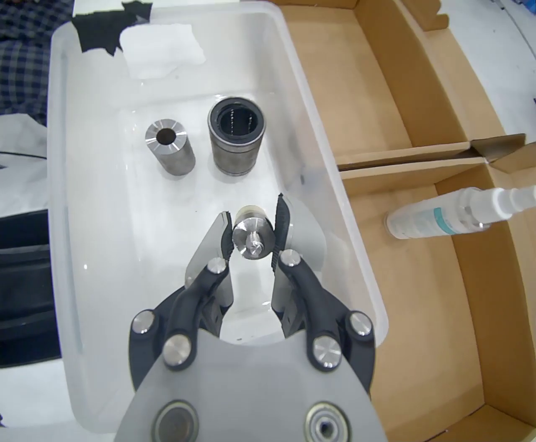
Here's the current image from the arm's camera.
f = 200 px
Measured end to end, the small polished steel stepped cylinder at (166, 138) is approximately 0.059 m.
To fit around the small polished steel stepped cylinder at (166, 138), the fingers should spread 0.036 m.
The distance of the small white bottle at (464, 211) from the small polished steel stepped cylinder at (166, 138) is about 0.278 m.
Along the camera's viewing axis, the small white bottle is 0.158 m out.
